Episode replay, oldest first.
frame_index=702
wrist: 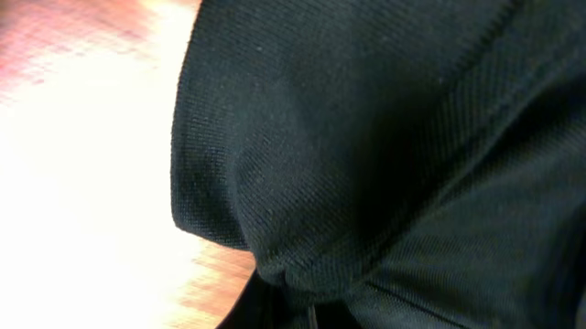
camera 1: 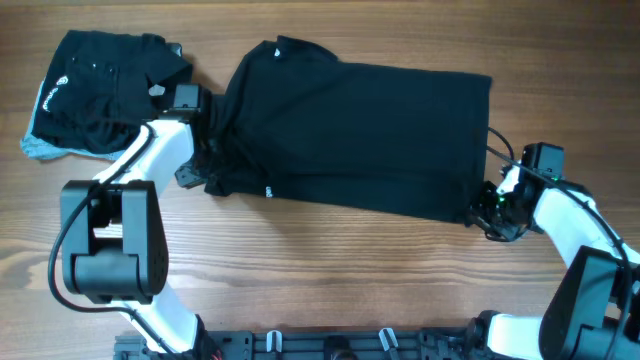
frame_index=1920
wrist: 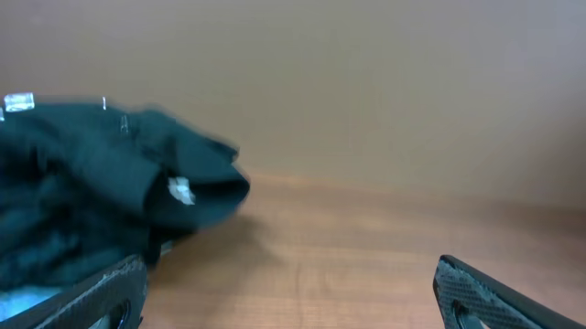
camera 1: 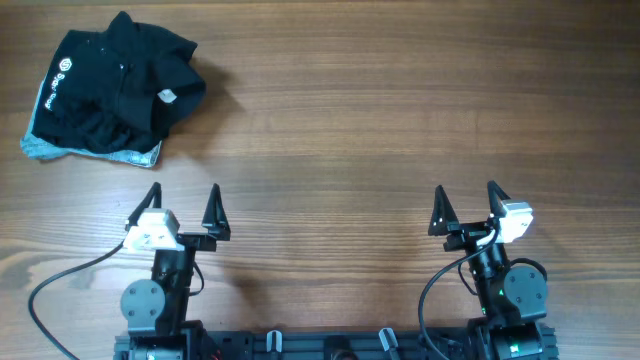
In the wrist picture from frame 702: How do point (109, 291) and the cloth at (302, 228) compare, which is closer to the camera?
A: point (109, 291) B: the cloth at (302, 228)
B

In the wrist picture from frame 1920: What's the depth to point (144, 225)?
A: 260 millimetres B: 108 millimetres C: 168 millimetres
A

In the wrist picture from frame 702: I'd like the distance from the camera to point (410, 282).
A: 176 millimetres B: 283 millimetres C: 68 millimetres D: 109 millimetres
D

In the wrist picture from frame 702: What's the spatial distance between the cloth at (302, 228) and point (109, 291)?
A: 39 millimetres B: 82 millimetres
B

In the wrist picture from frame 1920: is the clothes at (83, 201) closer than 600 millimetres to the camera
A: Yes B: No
A

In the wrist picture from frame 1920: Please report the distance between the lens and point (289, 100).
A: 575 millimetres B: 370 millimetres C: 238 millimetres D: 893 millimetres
A

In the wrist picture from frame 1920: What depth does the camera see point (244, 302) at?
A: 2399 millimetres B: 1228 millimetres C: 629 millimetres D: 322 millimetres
D

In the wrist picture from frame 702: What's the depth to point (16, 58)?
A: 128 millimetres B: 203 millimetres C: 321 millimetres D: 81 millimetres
D

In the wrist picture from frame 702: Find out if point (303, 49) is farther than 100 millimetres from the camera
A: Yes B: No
B

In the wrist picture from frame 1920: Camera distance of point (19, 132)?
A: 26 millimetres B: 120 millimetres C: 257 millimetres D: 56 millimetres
C

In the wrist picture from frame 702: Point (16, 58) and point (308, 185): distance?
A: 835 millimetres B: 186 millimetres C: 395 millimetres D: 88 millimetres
D

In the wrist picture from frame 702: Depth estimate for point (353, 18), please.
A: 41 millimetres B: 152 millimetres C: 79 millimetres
C

